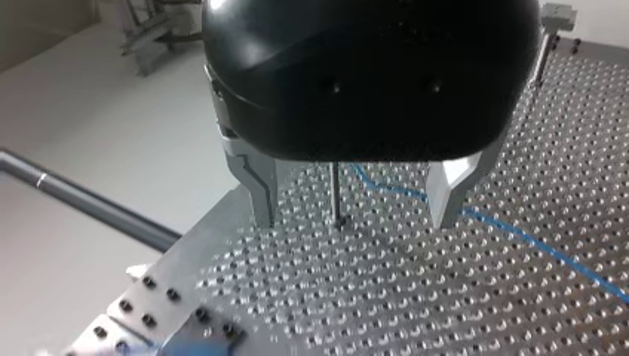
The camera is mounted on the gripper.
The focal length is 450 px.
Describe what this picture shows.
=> A black gripper with two metal fingers is over a grey metal table full of holes, with a thin upright post between the fingers and a blue cable running across the table.
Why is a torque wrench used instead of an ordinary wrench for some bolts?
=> It lets you tighten a bolt to a specific torque, so it is neither too loose nor too tight.
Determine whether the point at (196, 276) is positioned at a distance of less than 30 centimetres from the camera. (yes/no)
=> no
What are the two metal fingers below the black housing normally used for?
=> Gripping and holding objects
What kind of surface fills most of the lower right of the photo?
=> A grey metal table full of holes
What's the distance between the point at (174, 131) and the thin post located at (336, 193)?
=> 153.5 centimetres
